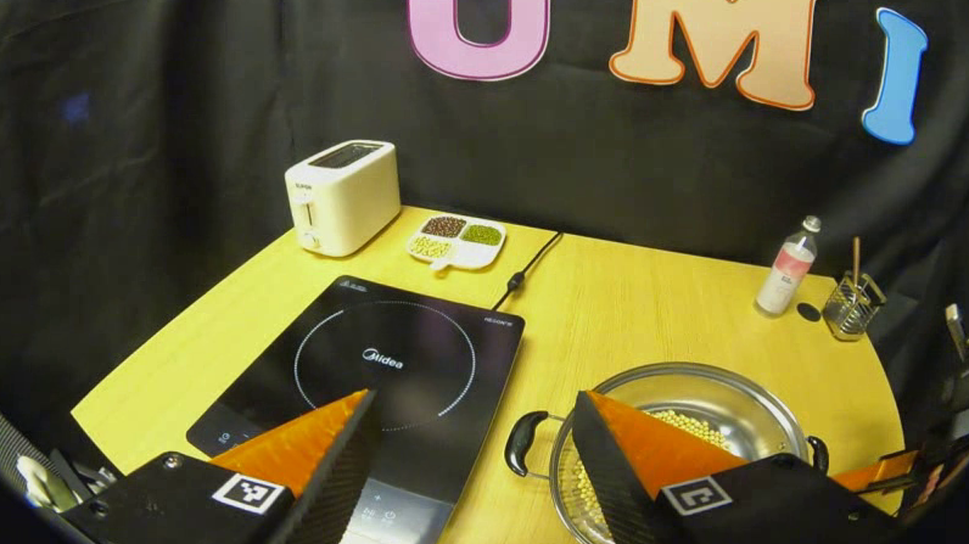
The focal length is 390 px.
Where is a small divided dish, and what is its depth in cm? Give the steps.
Position in the image: (457, 242)
Edge pixels: (414, 237), (501, 251)
Apparent span = √((501 − 414)² + (251 − 237)²) = 88 px
Physical span ≈ 15.2 cm
Distance = focal length × physical span ÷ apparent span = 390 × 15.2 ÷ 88 = 67.4 cm
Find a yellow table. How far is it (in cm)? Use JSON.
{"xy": [661, 312], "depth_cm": 50.9}
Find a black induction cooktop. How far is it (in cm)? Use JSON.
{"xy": [381, 373], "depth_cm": 35.6}
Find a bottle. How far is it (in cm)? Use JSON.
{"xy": [787, 265], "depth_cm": 43.9}
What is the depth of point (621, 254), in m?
0.647
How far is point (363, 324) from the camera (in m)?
0.417
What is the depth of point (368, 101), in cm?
67.7
